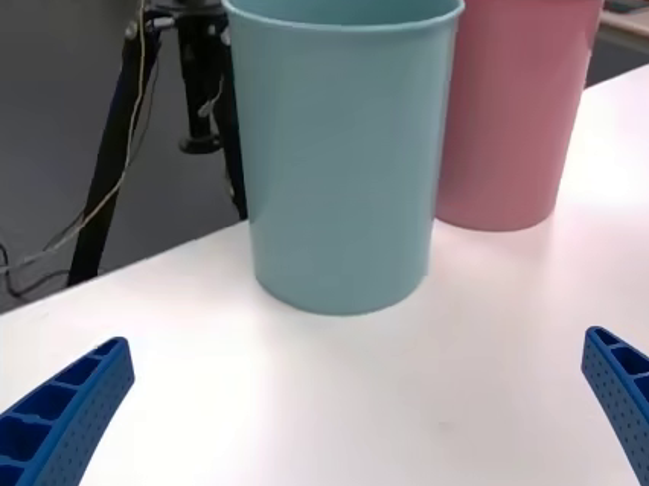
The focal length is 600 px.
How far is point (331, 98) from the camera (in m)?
0.358
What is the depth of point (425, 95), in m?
0.385
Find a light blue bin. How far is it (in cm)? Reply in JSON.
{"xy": [343, 140], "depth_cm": 37.6}
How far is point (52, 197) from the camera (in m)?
2.305
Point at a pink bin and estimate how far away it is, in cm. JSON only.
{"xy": [511, 89], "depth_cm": 48.2}
